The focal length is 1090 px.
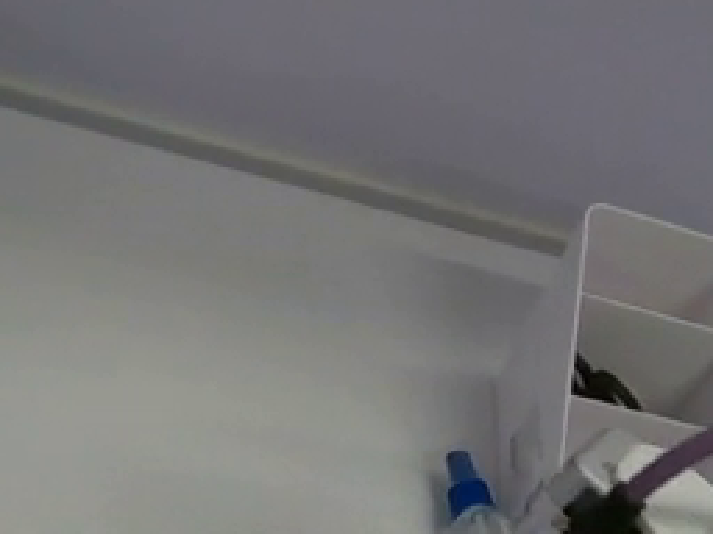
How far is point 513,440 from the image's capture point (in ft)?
1.866

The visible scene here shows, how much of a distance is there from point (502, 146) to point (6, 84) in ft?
1.038

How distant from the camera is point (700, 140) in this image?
0.735 metres

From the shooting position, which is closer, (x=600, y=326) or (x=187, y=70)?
(x=600, y=326)

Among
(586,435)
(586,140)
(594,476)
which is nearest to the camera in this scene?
(594,476)

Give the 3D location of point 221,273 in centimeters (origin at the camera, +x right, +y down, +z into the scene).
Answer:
(-7.5, 0.6, 62.9)

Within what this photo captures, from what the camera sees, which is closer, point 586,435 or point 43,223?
point 586,435

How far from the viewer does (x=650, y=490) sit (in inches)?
11.28

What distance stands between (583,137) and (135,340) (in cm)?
33.5

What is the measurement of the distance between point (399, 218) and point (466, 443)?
179mm

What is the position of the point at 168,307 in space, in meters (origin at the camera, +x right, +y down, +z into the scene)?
(-0.100, 0.023, 0.598)

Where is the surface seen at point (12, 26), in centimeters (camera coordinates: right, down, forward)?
(-20.5, -14.1, 70.4)

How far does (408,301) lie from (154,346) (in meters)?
0.160

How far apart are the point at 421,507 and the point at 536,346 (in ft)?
0.344

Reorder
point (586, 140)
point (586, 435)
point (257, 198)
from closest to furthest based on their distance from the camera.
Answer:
point (586, 435) → point (257, 198) → point (586, 140)

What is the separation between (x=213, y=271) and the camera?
2.061 feet

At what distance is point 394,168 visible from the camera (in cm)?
76.0

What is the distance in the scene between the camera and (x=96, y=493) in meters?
0.501

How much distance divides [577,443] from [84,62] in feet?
1.299

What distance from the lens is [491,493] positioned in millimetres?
574

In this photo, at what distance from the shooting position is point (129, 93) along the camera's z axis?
73.1cm

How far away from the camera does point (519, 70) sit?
70.6 centimetres

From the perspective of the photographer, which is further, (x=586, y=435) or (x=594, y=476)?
(x=586, y=435)
